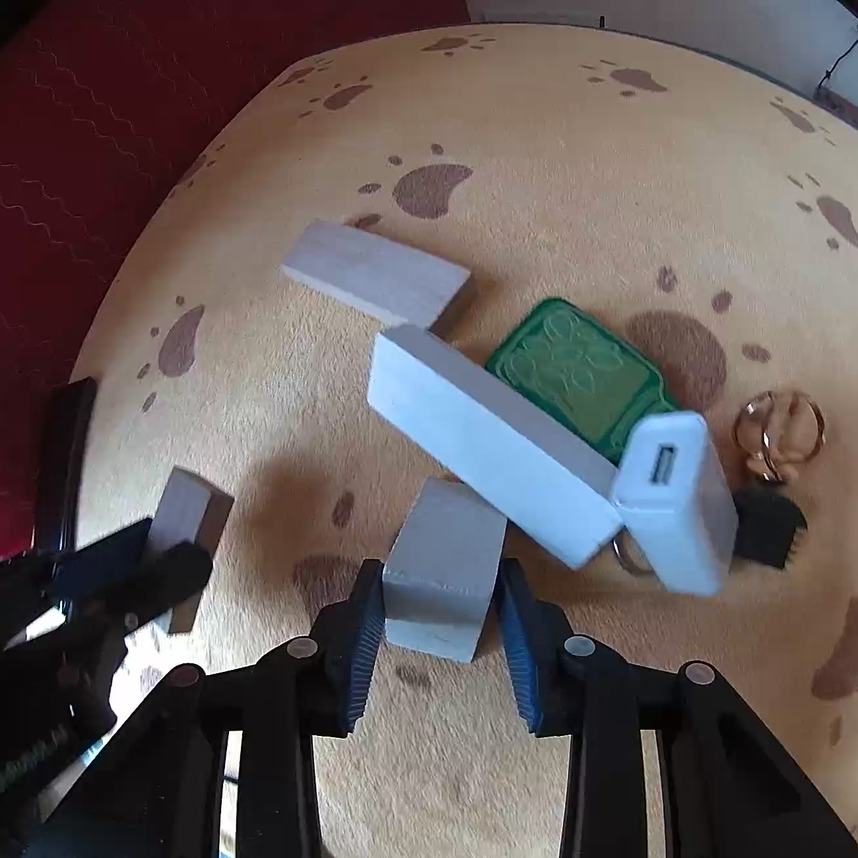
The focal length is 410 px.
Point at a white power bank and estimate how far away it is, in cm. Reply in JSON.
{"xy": [679, 495], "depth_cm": 7.6}
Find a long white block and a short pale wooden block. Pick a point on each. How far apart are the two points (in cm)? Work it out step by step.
Long white block: pixel (488, 449), depth ≈ 11.3 cm
Short pale wooden block: pixel (445, 567), depth ≈ 10.9 cm
Offset in the image plane ≈ 3.5 cm
Depth offset = 11.3 − 10.9 = 0.4 cm
Straight-line distance = √(offset in the image plane² + depth offset²) = √(3.5² + 0.4²) = 3.5 cm
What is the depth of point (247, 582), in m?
0.148
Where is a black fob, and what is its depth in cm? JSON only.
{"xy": [768, 528], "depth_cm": 9.6}
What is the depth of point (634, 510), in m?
0.083
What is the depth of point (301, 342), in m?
0.164
